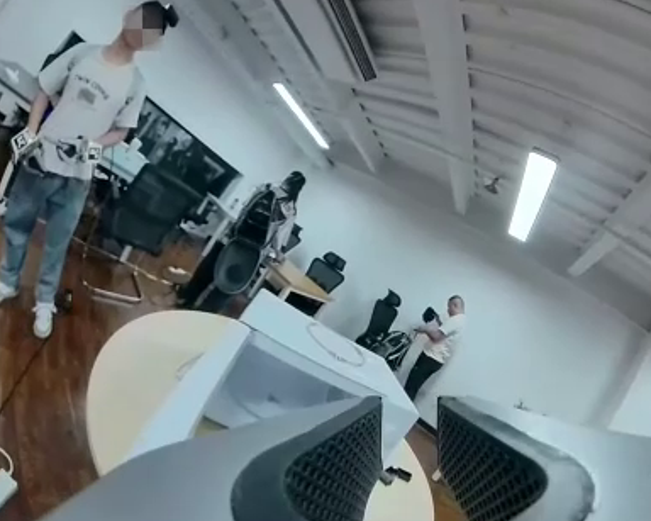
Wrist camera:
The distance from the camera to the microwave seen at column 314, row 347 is 59 centimetres.
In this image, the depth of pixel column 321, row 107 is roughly 357 centimetres.
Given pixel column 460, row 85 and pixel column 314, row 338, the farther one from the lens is pixel column 460, row 85.
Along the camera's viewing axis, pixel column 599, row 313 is 188 centimetres out.
